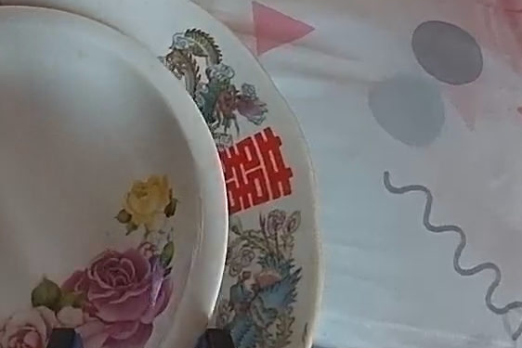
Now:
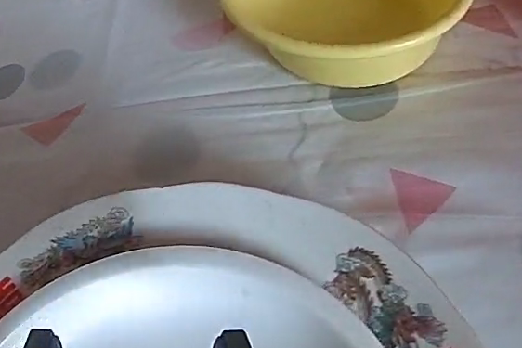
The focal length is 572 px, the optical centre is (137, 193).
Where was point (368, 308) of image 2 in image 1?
[195, 83]
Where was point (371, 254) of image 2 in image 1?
[207, 36]
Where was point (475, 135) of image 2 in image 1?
out of view
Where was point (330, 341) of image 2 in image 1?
[152, 106]
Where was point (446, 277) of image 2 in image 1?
[287, 98]
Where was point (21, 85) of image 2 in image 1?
out of view
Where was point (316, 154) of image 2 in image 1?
out of view
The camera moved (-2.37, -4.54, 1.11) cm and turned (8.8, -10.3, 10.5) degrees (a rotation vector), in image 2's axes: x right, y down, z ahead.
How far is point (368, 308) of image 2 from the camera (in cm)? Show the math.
Match in image 1: (195, 83)
Lens distortion: too large to triangulate
Depth by eye ~ 15.2 cm
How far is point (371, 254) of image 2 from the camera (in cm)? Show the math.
Match in image 1: (207, 36)
Lens distortion: too large to triangulate
Depth by eye ~ 15.6 cm
